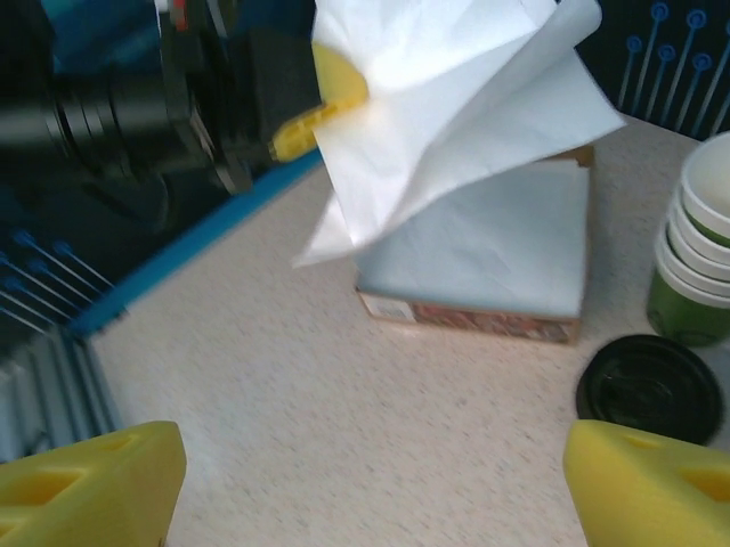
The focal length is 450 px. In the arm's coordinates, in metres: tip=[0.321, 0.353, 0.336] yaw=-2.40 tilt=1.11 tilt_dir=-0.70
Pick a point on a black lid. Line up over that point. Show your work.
Black lid: at (650, 390)
Going straight down, the gripper lands: below the picture
Error right in the picture ≈ 0.146 m
Error up in the picture ≈ 0.105 m
Picture right, in the arm's axes = (cos(yaw), sin(yaw)) = (cos(-2.40), sin(-2.40)) = (-0.737, -0.675)
Picture up, in the arm's axes = (-sin(yaw), cos(yaw)) = (0.675, -0.737)
Move = error right · picture right + error up · picture up = 0.146 · (-0.737, -0.675) + 0.105 · (0.675, -0.737) = (-0.037, -0.176) m
Target = tip + move = (0.321, 0.353) + (-0.037, -0.176) = (0.284, 0.177) m
Length of the move = √((-0.037)² + (-0.176)²) = 0.180 m
Lined up before moving (within 0.02 m)? 0.180 ≥ 0.02, so no
